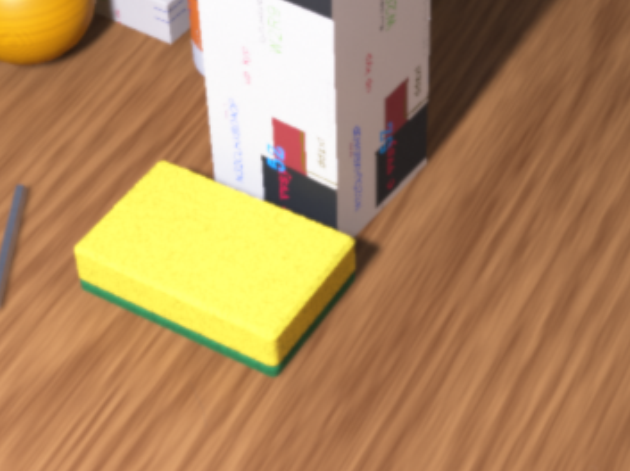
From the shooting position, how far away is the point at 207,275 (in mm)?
652

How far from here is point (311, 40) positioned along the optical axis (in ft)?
2.034

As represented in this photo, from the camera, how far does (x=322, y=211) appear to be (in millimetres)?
683

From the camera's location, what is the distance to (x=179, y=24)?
0.802m

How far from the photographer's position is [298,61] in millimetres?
632

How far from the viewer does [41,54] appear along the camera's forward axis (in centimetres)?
77.0
